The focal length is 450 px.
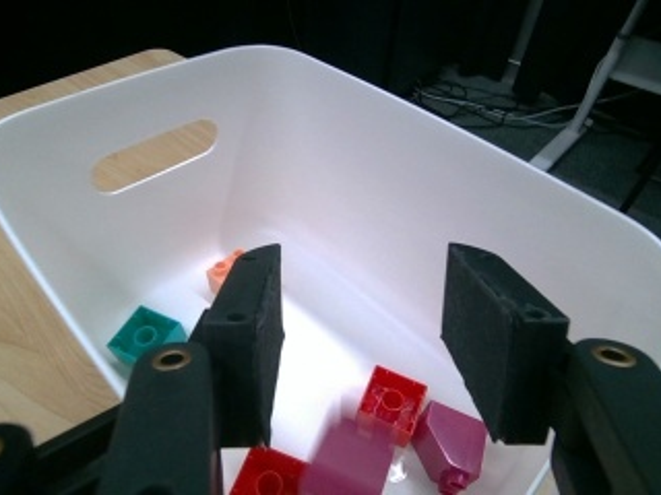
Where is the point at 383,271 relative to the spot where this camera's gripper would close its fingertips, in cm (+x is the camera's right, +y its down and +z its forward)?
(2.8, 1.0, 19.3)

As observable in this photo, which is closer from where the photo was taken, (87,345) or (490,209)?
(87,345)

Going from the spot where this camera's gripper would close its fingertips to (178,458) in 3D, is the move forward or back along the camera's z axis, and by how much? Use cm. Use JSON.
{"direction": "back", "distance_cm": 6.4}

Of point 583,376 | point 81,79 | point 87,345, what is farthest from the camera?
point 81,79

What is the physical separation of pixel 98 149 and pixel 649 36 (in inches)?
74.01

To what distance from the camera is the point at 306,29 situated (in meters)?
1.461

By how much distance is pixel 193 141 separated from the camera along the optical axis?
449mm

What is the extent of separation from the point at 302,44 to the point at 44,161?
4.722 ft

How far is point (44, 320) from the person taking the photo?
0.972 feet

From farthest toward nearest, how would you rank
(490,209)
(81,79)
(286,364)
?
1. (81,79)
2. (286,364)
3. (490,209)

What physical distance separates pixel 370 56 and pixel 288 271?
1.351 m

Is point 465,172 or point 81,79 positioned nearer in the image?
point 465,172

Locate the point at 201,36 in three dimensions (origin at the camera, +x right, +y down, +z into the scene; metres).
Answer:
(-0.377, -0.619, 1.303)

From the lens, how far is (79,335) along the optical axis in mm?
125

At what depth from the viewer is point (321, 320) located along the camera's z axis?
1.006 ft

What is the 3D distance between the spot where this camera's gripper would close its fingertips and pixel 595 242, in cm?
13.0

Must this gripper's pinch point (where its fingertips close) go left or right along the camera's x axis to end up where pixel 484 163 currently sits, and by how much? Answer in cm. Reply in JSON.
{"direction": "right", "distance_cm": 6.5}

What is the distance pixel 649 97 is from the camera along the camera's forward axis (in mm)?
1645

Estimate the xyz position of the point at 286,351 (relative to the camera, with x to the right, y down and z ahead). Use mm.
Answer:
(-29, 67, 289)

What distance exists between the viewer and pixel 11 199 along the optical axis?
0.653 feet

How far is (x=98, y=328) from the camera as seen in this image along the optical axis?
0.269 metres

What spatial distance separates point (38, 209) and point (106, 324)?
89 mm

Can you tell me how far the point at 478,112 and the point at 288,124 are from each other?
1.715 m

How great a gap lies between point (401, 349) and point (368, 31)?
4.528ft

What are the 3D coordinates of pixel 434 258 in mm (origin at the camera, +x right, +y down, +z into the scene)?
(61, 7, 266)

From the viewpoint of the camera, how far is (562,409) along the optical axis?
68 millimetres

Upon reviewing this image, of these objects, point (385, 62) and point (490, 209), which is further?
point (385, 62)
